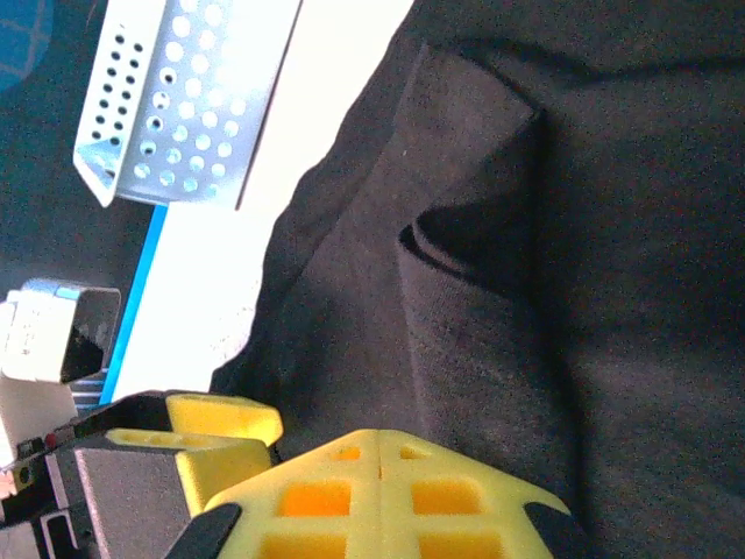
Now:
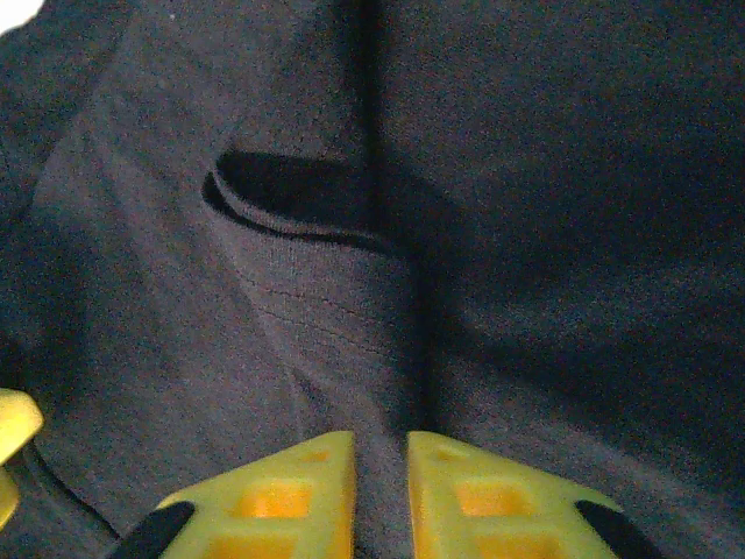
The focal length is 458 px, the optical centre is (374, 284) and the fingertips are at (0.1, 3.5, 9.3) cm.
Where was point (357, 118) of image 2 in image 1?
[525, 213]
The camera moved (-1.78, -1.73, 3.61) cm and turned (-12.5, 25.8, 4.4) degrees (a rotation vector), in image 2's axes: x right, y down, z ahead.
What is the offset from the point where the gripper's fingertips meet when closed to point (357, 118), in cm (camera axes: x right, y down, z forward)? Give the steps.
Match in image 1: (525, 213)
Lens distortion: small
Without the rotation = (525, 213) rotated by (12.5, -25.8, -4.4) degrees = (305, 105)
Shift in x = 305 − 357 = -52 px
Pixels from centre = 305 − 374 = -69 px
Depth = (focal length × move right − pixels from centre × move ahead) / shift = (458 × (-1.78) − (-69) × 3.61) / (-52) = (-815.24 − (-249.09)) / (-52) = -566.15 / (-52) = 10.9 cm
Right of the camera = (x − centre x) × depth / focal length = (357 − 374) × 10.9 / 458 = -0.4 cm
Down from the camera = (y − centre y) × depth / focal length = (118 − 284) × 10.9 / 458 = -4.0 cm
From the fingertips = (right, down, depth) − fingertips = (-0.4, -4.0, 10.9) − (0.1, 3.5, 9.3) = (-0.5, -7.5, 1.6) cm
Between the fingers? no
